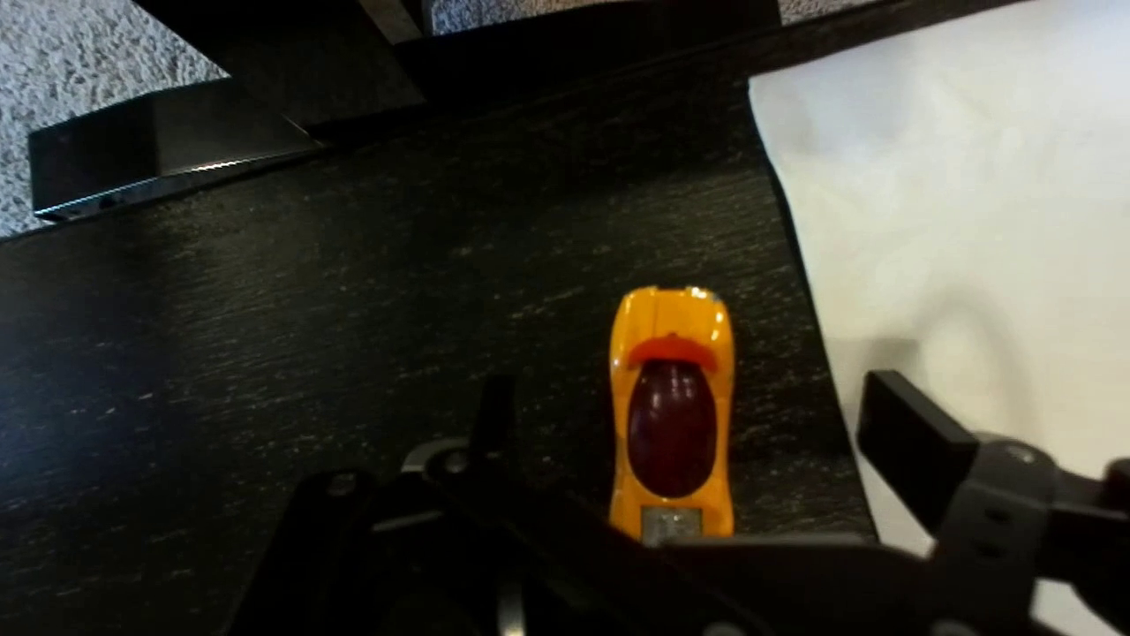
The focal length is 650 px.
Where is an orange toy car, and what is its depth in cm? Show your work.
Location: (673, 425)
Opposite edges: (614, 416), (729, 416)
Apparent span = 729 − 614 = 115 px
Physical span ≈ 2.8 cm
Depth = focal length × physical span / apparent span = 650 × 2.8 / 115 = 15.8 cm
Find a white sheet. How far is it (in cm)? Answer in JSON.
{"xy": [952, 220], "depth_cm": 17.0}
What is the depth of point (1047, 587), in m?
0.16
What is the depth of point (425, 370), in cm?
18.1
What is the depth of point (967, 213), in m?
0.17
